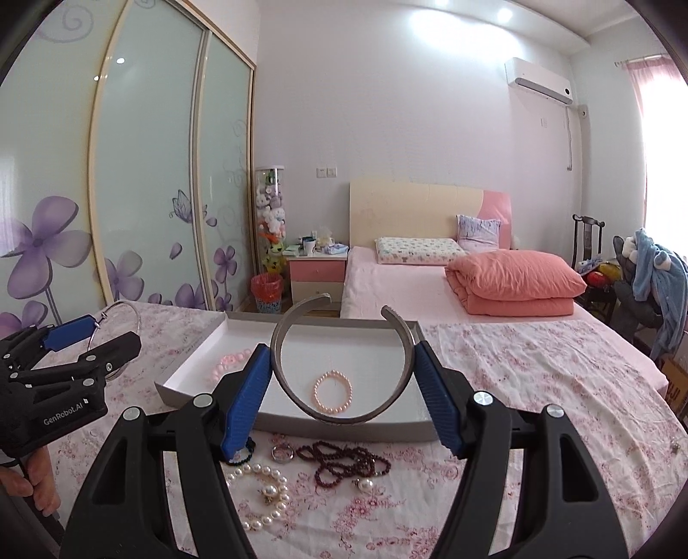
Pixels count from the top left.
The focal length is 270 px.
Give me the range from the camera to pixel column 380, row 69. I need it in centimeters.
178.8 centimeters or so.

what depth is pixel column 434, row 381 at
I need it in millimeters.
Pixel column 434, row 381 sits about 88 millimeters away.

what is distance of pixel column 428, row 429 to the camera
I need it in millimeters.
Around 212 millimeters.

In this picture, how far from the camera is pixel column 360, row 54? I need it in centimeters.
That's 174.3 centimeters.

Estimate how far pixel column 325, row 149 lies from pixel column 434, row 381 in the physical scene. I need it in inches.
About 90.3 inches.

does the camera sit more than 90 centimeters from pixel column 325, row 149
Yep

